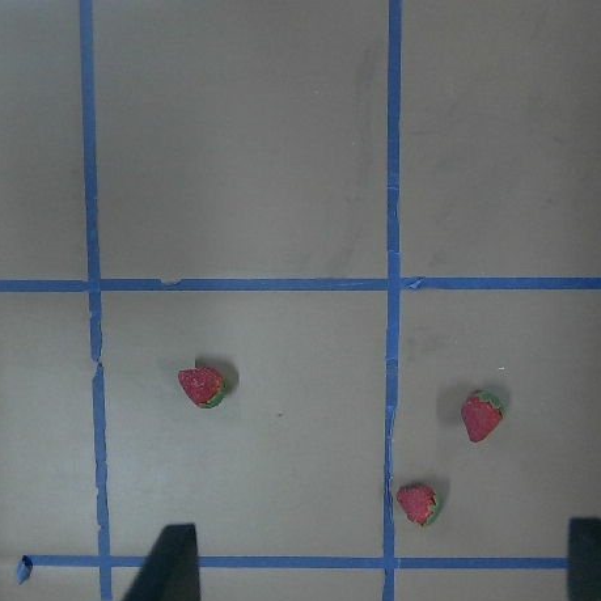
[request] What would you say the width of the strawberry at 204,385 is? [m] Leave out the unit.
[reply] 0.032
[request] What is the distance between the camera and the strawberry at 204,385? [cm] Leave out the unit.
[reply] 47.8
